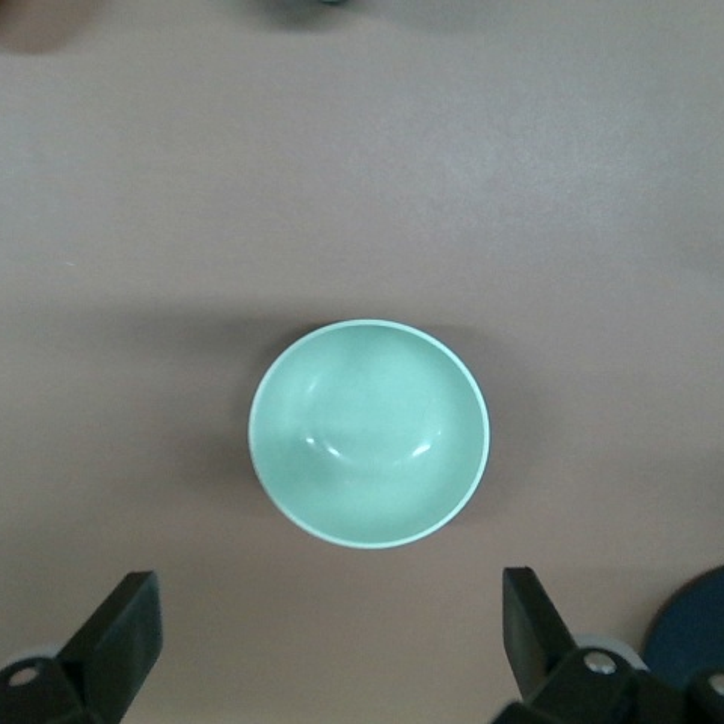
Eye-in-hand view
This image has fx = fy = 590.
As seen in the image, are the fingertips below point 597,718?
No.

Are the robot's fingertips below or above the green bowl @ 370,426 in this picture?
In the picture, the robot's fingertips are below the green bowl @ 370,426.

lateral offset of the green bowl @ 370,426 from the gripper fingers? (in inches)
About 0.5 in right, I think.

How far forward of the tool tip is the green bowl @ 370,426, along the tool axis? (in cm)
21.4 cm in the pointing direction.

